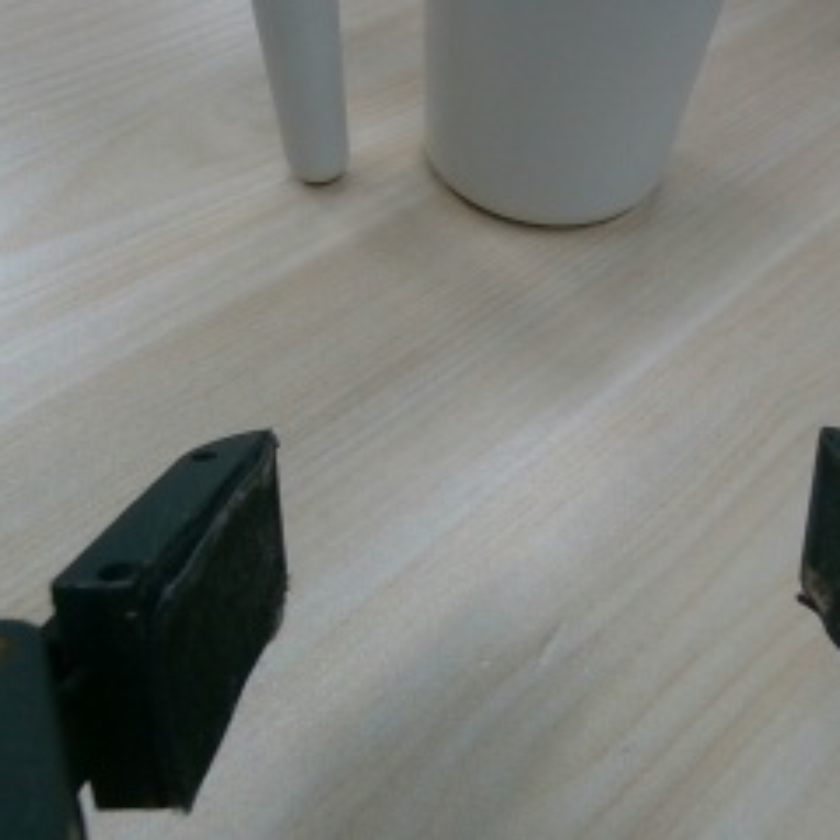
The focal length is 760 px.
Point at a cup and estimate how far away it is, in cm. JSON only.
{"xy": [561, 106], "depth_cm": 17.7}
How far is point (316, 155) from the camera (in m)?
0.208
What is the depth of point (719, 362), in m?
0.185
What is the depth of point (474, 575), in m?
0.147
